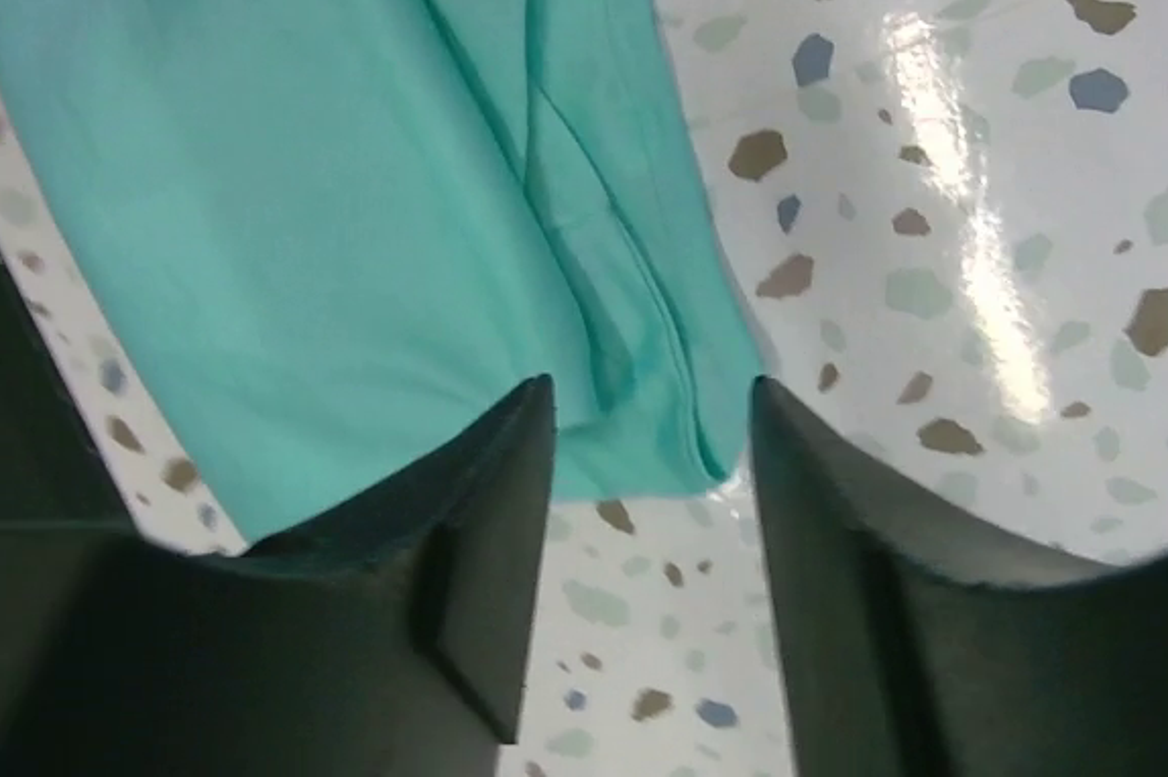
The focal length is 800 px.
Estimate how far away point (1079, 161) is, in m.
0.232
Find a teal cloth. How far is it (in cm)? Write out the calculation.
Location: (326, 55)
Edges: (59, 223), (674, 94)
Size in the image = √((674 − 59)² + (223 − 94)²) = 628 px
True size ≈ 20.8 cm
Depth = focal length × true size ÷ size in the image = 800 × 20.8 ÷ 628 = 26.5 cm
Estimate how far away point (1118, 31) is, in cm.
22.2
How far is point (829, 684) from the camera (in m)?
0.087
